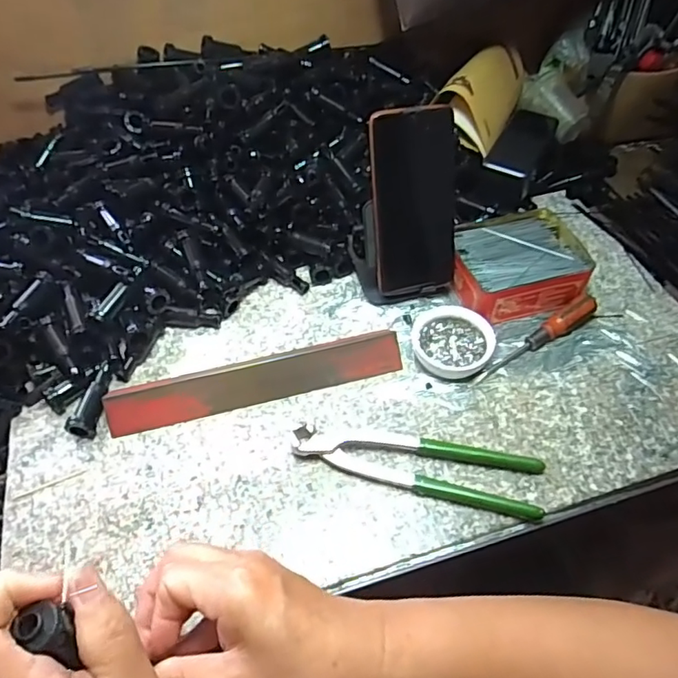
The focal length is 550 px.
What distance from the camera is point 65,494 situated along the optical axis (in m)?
0.440

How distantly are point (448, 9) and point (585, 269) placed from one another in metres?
0.331

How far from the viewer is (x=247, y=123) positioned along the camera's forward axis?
613 mm

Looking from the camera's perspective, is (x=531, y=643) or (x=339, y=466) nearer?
(x=531, y=643)

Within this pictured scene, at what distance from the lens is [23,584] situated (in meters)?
0.206

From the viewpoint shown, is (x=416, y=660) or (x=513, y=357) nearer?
(x=416, y=660)

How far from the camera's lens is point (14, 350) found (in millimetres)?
496

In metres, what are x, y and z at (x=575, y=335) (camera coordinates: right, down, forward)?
(0.230, -0.004, 0.533)

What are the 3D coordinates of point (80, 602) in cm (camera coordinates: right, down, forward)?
(-10.3, 10.5, 21.8)

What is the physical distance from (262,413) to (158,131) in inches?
13.54

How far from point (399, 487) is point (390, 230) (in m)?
0.237

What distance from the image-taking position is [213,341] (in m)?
0.540

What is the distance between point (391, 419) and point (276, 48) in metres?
0.500

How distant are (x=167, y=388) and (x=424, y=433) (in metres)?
0.226

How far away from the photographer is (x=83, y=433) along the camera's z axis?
46.2cm

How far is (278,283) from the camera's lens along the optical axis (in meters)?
0.586

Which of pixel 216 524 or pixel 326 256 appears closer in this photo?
pixel 216 524

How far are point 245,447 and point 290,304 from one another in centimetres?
16.7

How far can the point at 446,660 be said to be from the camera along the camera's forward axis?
27.0cm

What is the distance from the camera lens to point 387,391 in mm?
498

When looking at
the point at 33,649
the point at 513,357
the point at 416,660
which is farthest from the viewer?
the point at 513,357

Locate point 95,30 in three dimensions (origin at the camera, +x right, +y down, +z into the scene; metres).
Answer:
(-0.278, -0.351, 0.625)

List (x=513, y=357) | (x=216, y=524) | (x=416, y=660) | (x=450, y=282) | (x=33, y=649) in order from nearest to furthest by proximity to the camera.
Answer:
(x=33, y=649), (x=416, y=660), (x=216, y=524), (x=513, y=357), (x=450, y=282)
